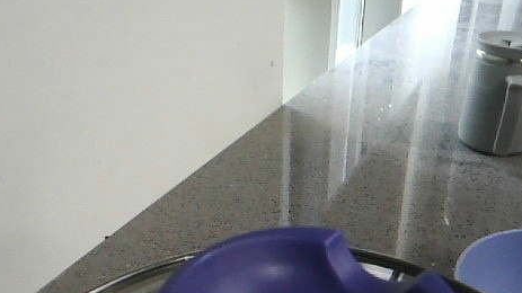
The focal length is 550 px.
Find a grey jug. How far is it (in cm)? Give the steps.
Pixel: (510, 77)
Edge pixels: (492, 154), (519, 33)
Span in pixels = √((519 - 492)² + (154 - 33)²) = 124 px
Physical span ≈ 13.6 cm
Depth = focal length × physical span / span in pixels = 550 × 13.6 / 124 = 60.3 cm
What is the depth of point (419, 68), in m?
0.912
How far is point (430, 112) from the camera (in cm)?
74.7
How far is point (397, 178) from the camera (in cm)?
57.9
